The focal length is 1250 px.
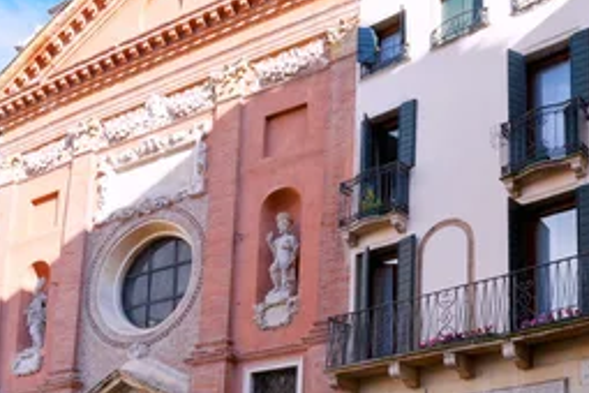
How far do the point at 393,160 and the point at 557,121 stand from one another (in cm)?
393

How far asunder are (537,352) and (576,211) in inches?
84.7

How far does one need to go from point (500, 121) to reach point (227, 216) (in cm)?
667

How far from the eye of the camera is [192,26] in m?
26.3

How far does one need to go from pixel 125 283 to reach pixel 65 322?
153 centimetres

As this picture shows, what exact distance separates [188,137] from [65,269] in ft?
14.1

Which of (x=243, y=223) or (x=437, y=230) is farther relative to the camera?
(x=243, y=223)

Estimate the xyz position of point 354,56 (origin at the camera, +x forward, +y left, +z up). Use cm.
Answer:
(2303, -111, 258)

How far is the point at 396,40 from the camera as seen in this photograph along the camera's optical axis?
22.5 metres

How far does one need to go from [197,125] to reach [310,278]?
16.5ft

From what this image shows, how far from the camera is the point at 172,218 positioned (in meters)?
25.8

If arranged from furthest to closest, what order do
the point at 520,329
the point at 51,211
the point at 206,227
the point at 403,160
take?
the point at 51,211
the point at 206,227
the point at 403,160
the point at 520,329

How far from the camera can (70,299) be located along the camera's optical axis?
89.6ft

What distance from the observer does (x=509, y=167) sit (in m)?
18.8

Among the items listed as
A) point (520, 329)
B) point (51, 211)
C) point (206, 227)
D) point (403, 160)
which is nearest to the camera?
point (520, 329)

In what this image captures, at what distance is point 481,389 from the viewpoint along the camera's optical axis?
18664 mm

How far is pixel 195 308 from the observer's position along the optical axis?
24.6 meters

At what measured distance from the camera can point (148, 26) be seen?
1113 inches

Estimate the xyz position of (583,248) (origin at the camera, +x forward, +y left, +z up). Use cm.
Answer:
(1760, -407, -73)

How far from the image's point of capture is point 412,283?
794 inches

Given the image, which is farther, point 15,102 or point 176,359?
point 15,102

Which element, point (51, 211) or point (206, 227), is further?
point (51, 211)

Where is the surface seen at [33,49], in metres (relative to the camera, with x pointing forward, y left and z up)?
(30.38, 6.30, 3.55)
